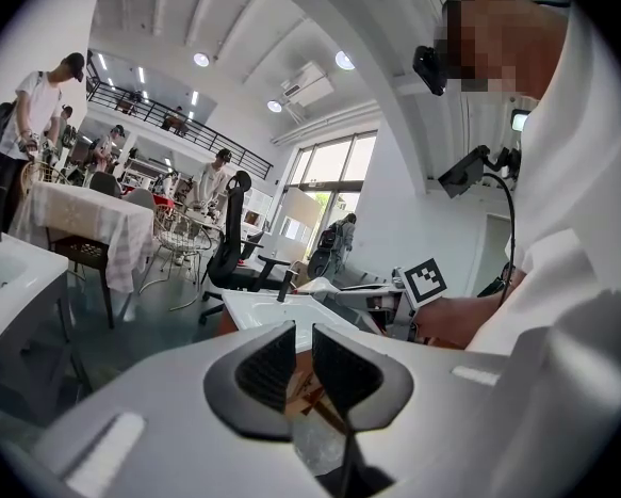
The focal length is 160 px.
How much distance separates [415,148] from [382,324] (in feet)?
7.578

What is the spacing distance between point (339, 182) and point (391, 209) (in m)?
1.806

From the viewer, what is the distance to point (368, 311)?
10.82 inches

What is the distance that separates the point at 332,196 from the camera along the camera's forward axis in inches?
164.11

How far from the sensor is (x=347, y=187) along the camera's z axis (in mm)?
3898

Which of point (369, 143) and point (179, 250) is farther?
point (369, 143)

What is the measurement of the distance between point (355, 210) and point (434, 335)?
3402 millimetres

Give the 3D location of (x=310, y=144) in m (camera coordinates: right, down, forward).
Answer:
(0.034, -3.900, 5.362)

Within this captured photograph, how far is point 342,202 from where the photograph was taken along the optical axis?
4.008m

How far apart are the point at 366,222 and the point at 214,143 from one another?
5.587m

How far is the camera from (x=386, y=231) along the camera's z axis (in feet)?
9.317

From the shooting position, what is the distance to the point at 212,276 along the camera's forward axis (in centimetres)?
99.9

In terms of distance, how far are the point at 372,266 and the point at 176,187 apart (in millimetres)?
5987

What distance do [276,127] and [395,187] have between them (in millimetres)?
5450

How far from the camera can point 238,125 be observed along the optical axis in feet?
15.211

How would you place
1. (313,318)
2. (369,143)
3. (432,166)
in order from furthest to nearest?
(369,143) → (432,166) → (313,318)

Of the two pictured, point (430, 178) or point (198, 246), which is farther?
point (430, 178)

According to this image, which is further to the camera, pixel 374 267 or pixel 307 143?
pixel 307 143

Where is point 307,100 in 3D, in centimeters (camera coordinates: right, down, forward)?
(-4.0, -455.0, 387.3)

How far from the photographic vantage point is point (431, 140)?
1.626 meters

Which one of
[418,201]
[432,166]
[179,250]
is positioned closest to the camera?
[179,250]

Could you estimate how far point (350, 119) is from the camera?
12.481 ft

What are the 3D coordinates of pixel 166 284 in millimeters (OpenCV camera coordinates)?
(-1381, 351, 1209)
